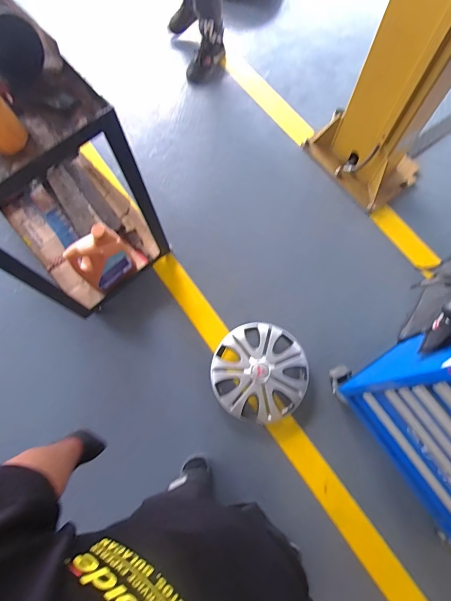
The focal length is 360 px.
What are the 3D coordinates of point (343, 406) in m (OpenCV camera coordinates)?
(0.477, 0.428, 1.460)

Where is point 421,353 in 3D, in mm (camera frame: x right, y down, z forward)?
(492, 133, 910)

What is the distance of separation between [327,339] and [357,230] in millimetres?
536

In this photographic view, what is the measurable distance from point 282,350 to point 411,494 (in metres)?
0.688

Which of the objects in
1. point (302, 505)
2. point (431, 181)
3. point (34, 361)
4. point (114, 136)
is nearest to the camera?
point (114, 136)

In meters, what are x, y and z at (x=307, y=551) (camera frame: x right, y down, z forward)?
(0.314, 0.955, 1.382)

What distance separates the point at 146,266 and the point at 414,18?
1326 millimetres

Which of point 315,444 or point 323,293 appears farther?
point 323,293

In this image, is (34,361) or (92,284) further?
(34,361)

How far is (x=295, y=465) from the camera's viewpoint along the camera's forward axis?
140.6cm

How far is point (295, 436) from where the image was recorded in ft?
4.620

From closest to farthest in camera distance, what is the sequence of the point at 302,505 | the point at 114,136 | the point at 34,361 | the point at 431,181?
the point at 114,136 → the point at 302,505 → the point at 34,361 → the point at 431,181

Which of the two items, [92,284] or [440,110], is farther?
[440,110]

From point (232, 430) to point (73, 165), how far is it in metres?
1.398

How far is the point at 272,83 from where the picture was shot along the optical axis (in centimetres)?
206.2

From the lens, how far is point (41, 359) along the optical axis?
166.7cm

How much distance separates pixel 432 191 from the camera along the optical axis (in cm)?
189.2

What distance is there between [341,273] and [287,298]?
27.8 centimetres

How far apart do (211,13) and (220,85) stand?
1.100 feet

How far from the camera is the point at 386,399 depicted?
1032 millimetres

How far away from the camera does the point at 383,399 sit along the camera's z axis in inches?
41.15

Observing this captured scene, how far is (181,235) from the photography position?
5.857ft

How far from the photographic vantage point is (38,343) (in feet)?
5.571
